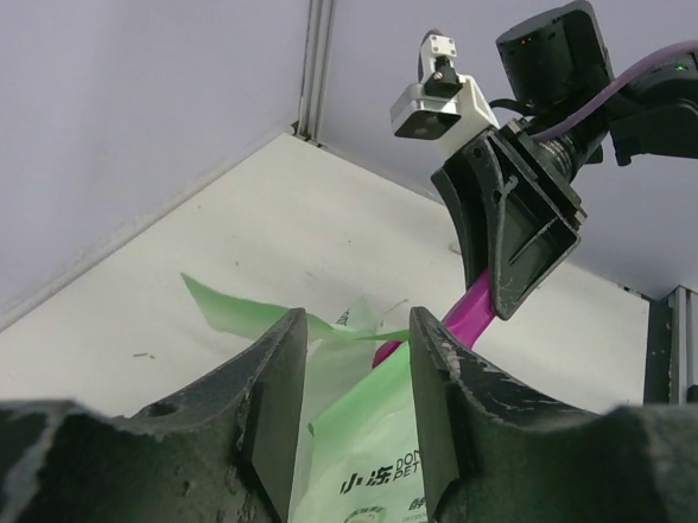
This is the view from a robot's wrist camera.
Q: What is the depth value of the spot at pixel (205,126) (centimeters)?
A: 67.5
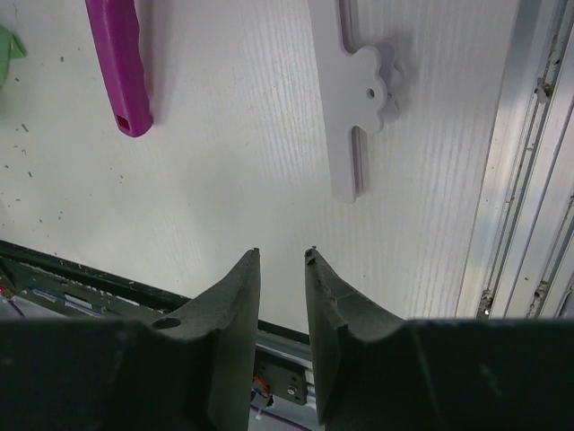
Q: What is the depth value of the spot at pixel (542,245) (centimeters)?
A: 23.6
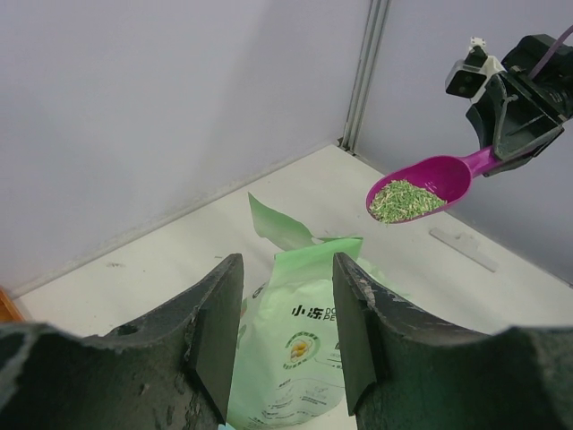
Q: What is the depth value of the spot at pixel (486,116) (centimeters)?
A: 44.5
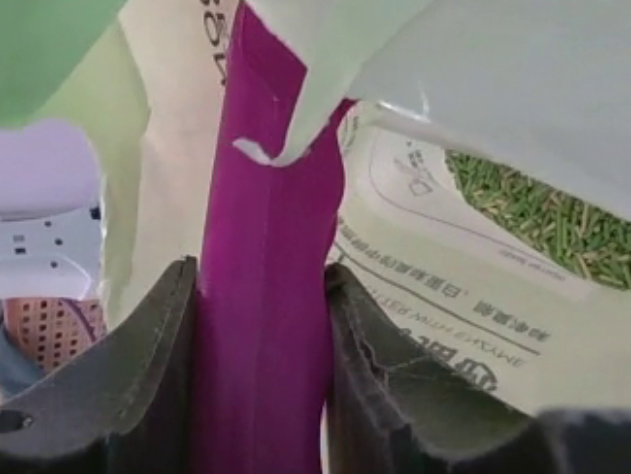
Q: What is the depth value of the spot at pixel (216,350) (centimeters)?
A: 11.4
